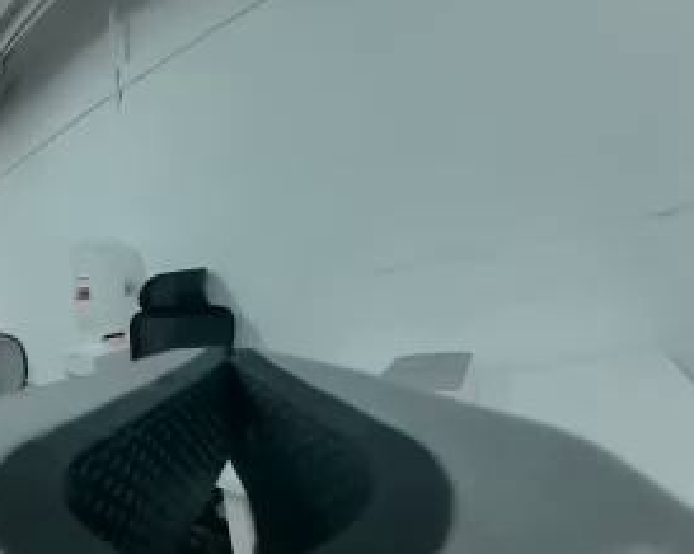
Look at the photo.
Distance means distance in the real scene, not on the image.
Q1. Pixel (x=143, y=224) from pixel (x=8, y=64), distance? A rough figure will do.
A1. The distance is about 3.0 metres.

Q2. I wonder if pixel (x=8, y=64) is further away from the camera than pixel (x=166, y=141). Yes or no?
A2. yes

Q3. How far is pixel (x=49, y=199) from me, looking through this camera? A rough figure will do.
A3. 2.0 metres, roughly.

